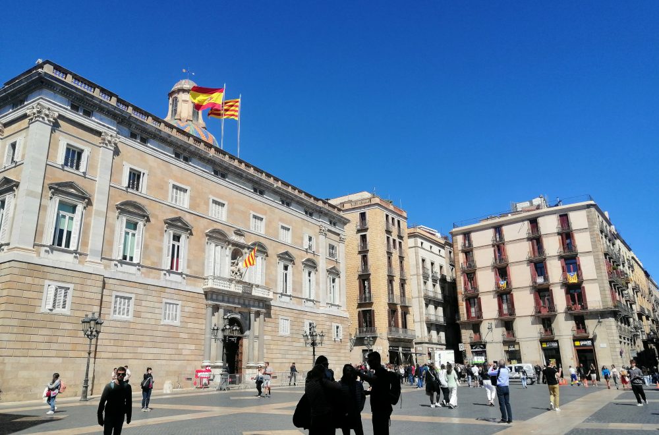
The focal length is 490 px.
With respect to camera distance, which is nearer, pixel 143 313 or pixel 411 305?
pixel 143 313

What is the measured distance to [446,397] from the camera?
65.9ft

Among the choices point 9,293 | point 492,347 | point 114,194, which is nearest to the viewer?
point 9,293

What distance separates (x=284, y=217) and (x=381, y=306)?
58.9 ft

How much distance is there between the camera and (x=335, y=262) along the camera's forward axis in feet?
156

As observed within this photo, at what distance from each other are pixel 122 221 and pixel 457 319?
48.4 meters

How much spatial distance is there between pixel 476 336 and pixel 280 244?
29.7 meters

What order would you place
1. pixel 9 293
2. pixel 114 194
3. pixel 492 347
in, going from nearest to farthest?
pixel 9 293 < pixel 114 194 < pixel 492 347

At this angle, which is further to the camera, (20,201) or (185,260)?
(185,260)

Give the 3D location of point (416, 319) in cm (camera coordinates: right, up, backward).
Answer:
(1064, -1258, -6056)

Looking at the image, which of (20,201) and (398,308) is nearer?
(20,201)

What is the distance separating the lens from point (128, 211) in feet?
95.5

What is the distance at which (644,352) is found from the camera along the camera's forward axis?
182 ft

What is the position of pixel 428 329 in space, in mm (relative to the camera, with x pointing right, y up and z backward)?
(12125, -13747, -60719)

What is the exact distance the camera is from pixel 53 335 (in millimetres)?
23859

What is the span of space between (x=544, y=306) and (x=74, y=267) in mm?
46933

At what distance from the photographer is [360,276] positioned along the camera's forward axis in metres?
56.5

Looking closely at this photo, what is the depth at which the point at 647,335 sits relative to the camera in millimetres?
69000

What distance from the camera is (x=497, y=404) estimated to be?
2008cm

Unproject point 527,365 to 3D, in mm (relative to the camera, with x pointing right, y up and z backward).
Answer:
(17008, -12707, -42375)

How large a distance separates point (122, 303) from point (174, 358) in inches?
193

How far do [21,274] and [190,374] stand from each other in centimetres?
1202

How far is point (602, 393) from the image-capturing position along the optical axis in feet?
90.0
